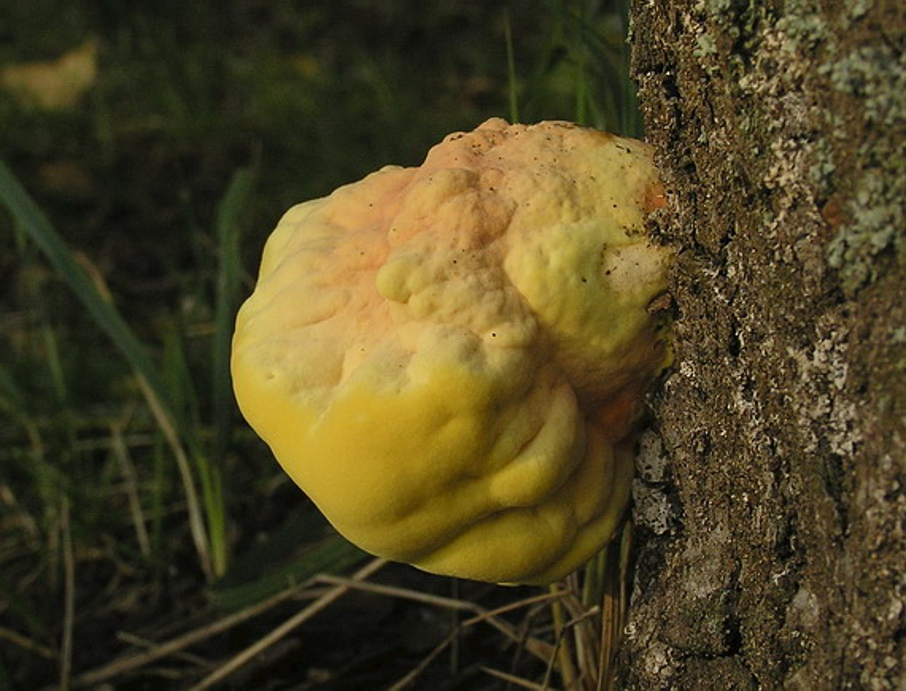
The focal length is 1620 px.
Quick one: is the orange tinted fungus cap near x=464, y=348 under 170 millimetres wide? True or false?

True.

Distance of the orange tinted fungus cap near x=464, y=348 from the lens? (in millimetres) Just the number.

400

